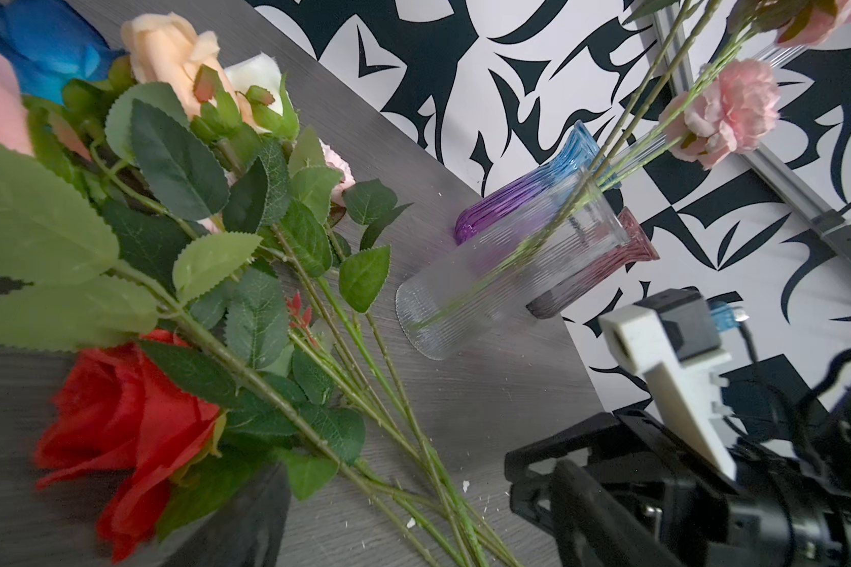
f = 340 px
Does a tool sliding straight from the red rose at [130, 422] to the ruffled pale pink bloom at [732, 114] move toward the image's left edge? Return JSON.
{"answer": "no"}
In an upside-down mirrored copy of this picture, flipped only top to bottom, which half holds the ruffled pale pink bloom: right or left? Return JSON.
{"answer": "right"}
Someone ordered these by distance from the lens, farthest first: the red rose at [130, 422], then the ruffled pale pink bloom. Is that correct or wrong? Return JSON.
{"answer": "wrong"}
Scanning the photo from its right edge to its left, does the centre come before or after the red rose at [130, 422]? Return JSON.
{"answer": "before"}
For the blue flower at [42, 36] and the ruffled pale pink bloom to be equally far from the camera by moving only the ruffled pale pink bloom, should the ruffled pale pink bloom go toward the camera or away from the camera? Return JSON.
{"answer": "toward the camera"}
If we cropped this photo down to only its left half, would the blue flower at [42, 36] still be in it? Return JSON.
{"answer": "yes"}
